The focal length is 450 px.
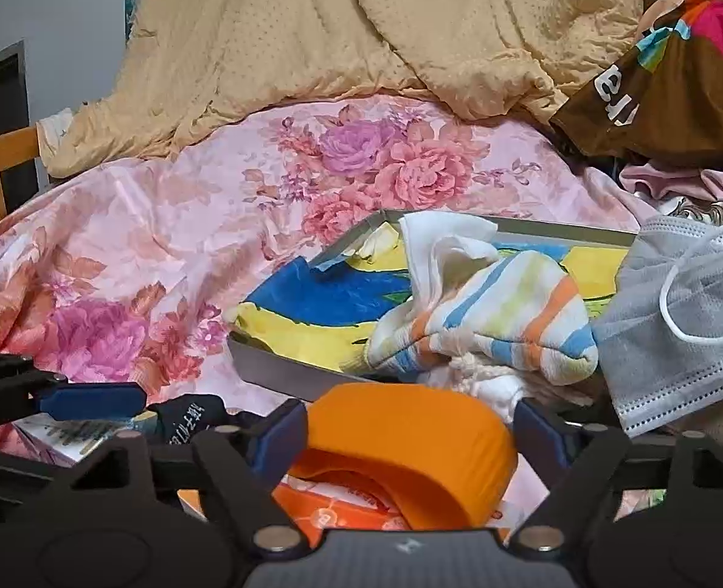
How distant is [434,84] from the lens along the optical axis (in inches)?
25.45

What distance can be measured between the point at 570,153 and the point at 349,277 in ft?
1.30

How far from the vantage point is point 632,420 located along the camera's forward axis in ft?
0.52

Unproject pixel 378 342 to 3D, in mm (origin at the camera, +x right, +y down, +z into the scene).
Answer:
(9, 27, 252)

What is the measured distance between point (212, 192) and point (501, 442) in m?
0.53

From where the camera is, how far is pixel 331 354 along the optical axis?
1.031ft

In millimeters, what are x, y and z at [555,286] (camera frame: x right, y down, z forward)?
(91, -4, 199)

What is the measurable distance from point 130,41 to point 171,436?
110.7 centimetres

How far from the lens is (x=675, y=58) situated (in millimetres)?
415

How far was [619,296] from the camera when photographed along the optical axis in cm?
18.1

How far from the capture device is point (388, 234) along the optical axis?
46.1 cm

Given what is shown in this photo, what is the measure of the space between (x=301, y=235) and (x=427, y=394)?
0.40 m

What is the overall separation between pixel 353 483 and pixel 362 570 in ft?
0.40

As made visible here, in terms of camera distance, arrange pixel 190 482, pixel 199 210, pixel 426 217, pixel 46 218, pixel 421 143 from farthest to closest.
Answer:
1. pixel 421 143
2. pixel 199 210
3. pixel 46 218
4. pixel 426 217
5. pixel 190 482

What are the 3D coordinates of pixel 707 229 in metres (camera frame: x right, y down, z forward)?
(0.155, -0.030, 0.159)

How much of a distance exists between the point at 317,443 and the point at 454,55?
2.298 ft

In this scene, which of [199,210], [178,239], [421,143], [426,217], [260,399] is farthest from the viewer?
[421,143]

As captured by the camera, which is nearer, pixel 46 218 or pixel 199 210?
pixel 46 218

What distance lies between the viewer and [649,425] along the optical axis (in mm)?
152

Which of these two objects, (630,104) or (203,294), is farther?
(630,104)

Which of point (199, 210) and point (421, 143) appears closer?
point (199, 210)

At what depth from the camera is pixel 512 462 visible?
0.458 ft

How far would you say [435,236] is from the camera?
0.24 meters
